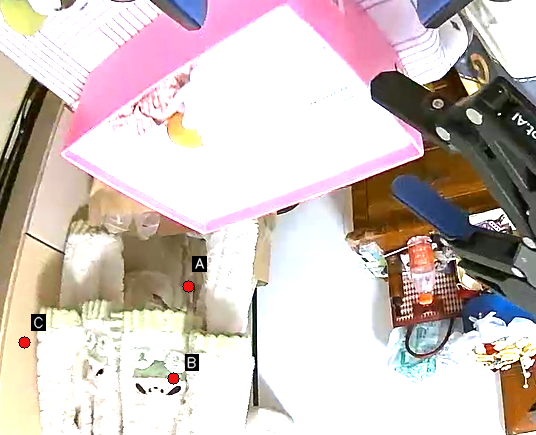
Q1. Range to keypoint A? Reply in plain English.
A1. I'd say 63.2 in.

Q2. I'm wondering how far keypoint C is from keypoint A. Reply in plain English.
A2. roughly 25.1 in

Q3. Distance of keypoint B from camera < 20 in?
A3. no

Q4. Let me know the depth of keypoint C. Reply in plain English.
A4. It's 42.7 in away.

